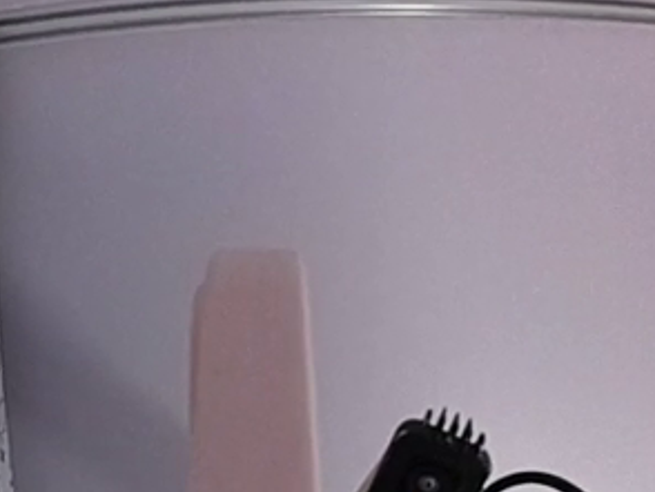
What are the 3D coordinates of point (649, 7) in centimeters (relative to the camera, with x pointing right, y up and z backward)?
(40.8, 30.3, -87.6)

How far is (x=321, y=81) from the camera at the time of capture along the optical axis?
81.6cm

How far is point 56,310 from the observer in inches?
28.81

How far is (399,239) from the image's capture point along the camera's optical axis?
0.81m

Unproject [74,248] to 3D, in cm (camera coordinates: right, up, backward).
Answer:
(-25.7, 0.0, -74.5)

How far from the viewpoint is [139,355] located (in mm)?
744

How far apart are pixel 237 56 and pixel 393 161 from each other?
0.20 metres

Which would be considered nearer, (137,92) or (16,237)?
(16,237)

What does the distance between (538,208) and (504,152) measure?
0.07 m

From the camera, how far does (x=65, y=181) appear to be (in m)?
0.75

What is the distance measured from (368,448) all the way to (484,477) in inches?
21.56

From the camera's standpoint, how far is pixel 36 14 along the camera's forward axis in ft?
2.46

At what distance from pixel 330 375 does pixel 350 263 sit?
4.63 inches

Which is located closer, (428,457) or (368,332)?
(428,457)

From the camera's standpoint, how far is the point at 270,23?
2.677 feet

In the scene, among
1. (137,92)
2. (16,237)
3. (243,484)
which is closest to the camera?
(243,484)

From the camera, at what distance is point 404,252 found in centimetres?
80.7

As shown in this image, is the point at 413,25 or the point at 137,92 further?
the point at 413,25

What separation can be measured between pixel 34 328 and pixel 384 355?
363 millimetres

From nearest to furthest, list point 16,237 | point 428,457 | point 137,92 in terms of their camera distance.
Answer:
point 428,457
point 16,237
point 137,92

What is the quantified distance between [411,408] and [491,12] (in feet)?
1.52

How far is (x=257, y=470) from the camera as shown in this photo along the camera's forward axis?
0.07 m

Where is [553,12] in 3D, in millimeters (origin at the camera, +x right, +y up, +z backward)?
(275, 283, -867)
